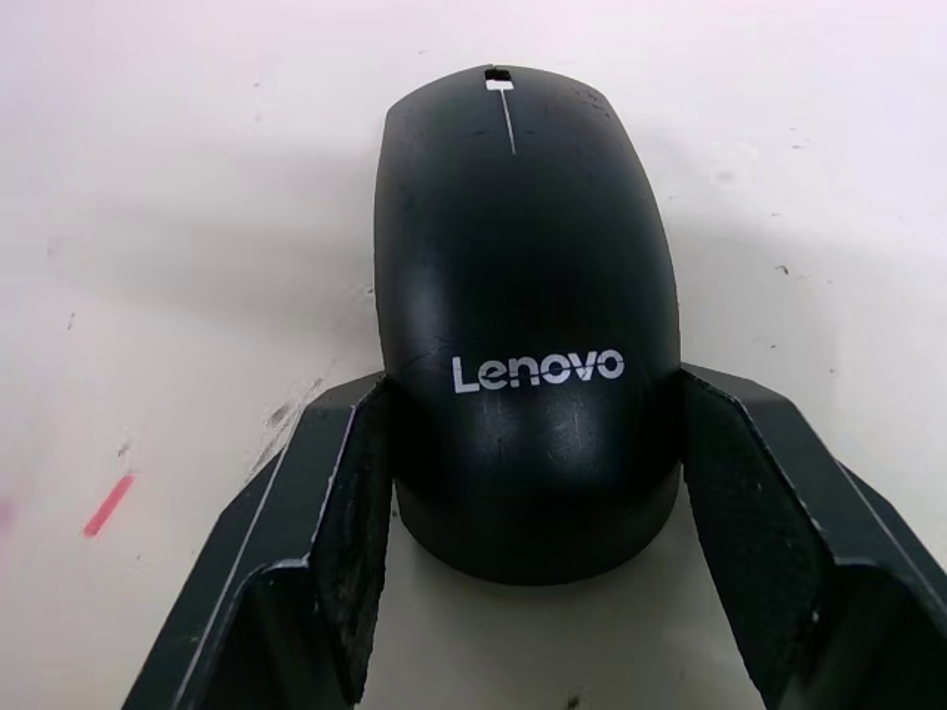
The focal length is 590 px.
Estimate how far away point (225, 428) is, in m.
0.108
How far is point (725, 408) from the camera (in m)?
0.075
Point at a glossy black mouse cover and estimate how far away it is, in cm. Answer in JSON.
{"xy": [524, 274], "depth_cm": 8.9}
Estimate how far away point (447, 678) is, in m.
0.084
